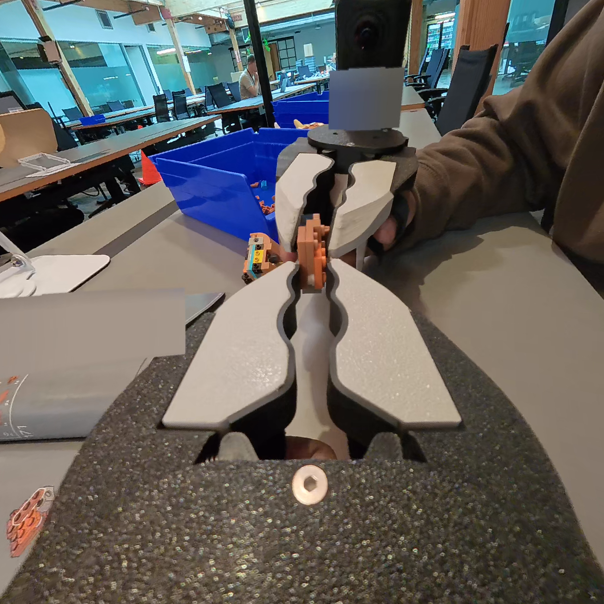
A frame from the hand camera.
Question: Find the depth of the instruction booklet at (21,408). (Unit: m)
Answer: I'd estimate 0.201 metres.

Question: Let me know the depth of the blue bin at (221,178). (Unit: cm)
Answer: Its depth is about 34.6 centimetres.

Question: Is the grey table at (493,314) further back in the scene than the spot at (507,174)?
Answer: no

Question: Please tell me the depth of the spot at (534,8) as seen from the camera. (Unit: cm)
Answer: I'd say 337.9 centimetres.

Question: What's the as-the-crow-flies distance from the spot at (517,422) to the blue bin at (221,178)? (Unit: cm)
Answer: That's roughly 36.2 centimetres.

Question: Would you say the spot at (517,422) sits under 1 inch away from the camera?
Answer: no

